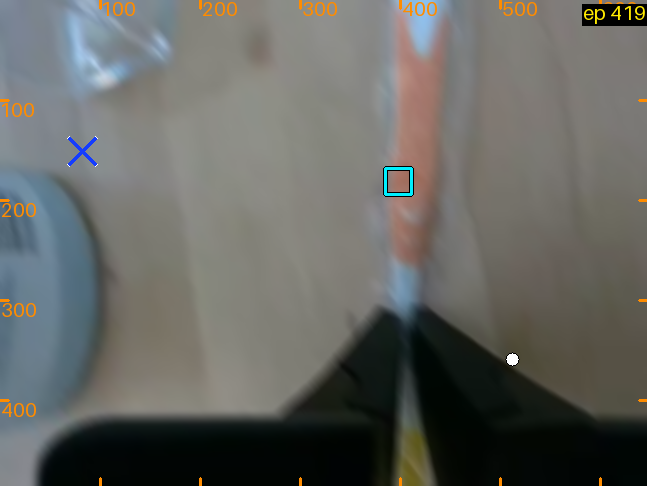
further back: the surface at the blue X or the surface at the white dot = The surface at the blue X.
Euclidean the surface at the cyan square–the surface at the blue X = 14 cm.
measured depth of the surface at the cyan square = 11 cm.
